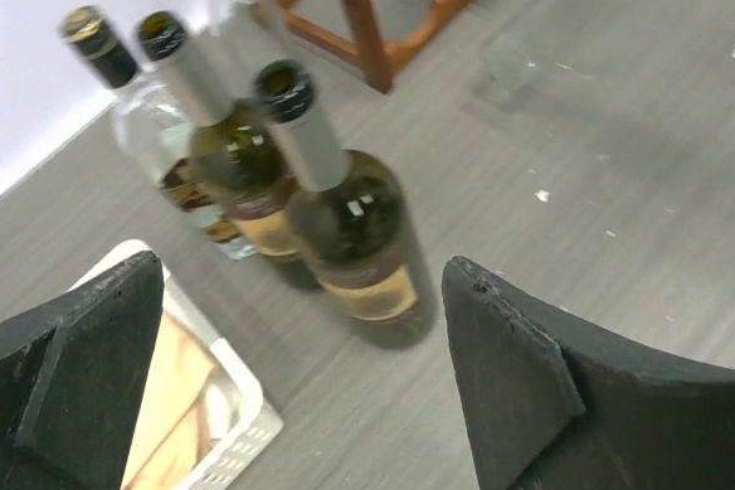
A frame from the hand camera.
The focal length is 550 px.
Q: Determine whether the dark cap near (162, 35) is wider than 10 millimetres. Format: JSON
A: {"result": true}
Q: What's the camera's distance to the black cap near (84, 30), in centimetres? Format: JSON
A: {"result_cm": 33.2}
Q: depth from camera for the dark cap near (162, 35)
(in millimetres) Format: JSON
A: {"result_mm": 282}
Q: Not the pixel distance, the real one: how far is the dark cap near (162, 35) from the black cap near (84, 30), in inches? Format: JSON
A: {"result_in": 3.2}
